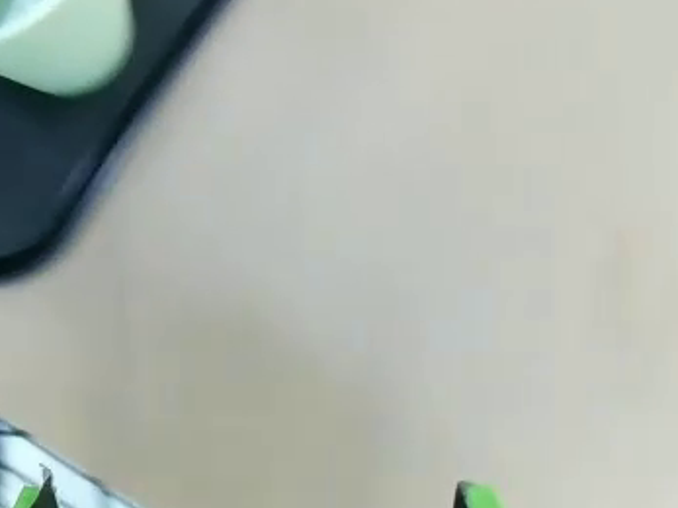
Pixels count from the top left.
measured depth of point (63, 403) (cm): 34.0
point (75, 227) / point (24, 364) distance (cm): 7.7
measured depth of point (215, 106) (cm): 34.4
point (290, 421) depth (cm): 36.1
